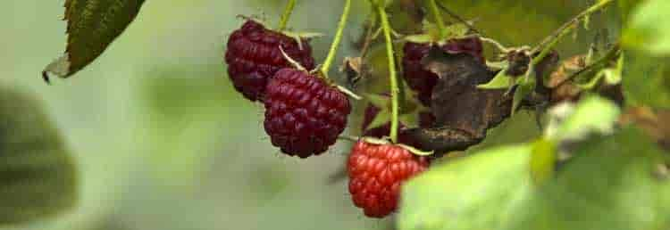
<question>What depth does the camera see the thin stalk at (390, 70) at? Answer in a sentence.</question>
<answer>From the viewpoint of this photo, the thin stalk at (390, 70) is 12.7 inches away.</answer>
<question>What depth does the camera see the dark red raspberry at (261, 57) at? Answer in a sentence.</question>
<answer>From the viewpoint of this photo, the dark red raspberry at (261, 57) is 13.3 inches away.</answer>
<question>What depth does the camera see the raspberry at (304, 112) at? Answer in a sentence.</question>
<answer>From the viewpoint of this photo, the raspberry at (304, 112) is 12.9 inches away.</answer>
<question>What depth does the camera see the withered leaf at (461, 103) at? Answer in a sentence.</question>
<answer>From the viewpoint of this photo, the withered leaf at (461, 103) is 12.5 inches away.</answer>
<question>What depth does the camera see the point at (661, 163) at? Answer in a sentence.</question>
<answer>From the viewpoint of this photo, the point at (661, 163) is 9.5 inches away.</answer>
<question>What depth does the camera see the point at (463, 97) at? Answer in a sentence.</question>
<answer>From the viewpoint of this photo, the point at (463, 97) is 12.5 inches away.</answer>
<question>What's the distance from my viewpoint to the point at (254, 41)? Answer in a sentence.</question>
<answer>The camera sees the point at (254, 41) at a depth of 13.5 inches.</answer>
